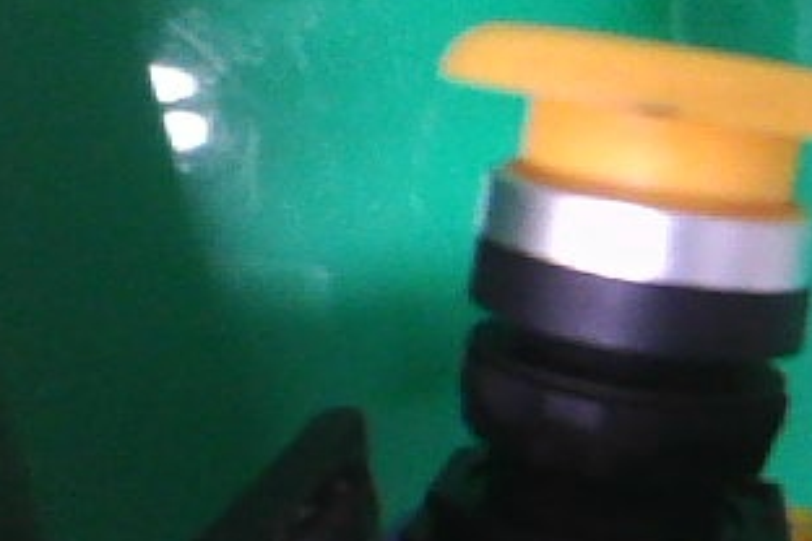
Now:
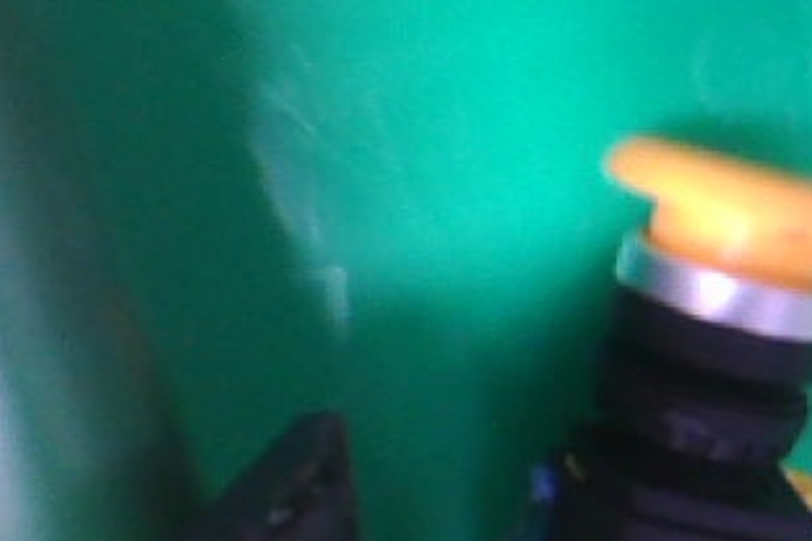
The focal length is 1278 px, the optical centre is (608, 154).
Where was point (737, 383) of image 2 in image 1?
moved
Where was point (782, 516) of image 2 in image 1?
moved
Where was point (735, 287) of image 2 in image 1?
moved
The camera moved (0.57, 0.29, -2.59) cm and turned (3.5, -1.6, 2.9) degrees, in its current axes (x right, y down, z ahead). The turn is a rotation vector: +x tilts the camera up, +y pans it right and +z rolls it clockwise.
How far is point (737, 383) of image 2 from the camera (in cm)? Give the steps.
In image 1: it moved, so can't triangulate
Depth ≈ 12.5 cm
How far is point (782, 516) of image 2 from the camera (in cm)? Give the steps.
In image 1: it moved, so can't triangulate
Depth ≈ 12.0 cm
